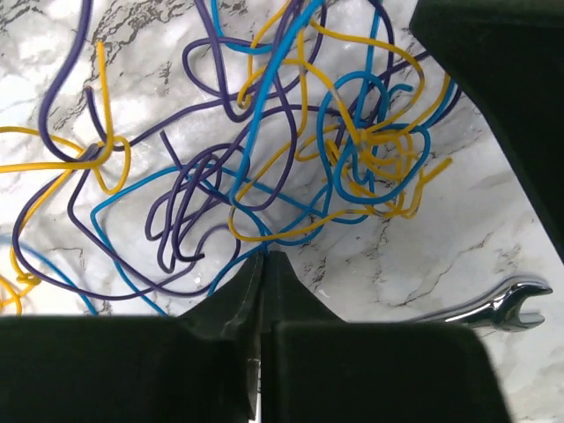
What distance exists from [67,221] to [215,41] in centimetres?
9.5

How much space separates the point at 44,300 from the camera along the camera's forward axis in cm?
15.6

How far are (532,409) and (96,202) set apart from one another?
0.823 ft

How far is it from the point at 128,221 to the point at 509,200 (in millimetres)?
163

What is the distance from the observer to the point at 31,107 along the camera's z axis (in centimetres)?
12.7

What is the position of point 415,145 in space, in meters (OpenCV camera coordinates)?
(0.052, -0.028, 0.137)

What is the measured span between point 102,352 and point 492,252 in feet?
0.551

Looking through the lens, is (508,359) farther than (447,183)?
Yes

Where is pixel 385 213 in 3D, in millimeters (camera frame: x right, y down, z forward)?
(43, -1, 148)

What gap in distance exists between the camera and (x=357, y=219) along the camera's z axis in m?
0.148

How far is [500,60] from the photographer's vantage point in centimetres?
6.8

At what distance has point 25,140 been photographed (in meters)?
0.132

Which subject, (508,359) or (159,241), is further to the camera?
(508,359)

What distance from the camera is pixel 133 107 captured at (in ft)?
0.423

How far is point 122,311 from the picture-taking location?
16.0 cm

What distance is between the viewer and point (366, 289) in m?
0.161

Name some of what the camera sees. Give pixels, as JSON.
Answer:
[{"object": "cables", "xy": [291, 159]}]

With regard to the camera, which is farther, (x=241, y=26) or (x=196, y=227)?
(x=196, y=227)
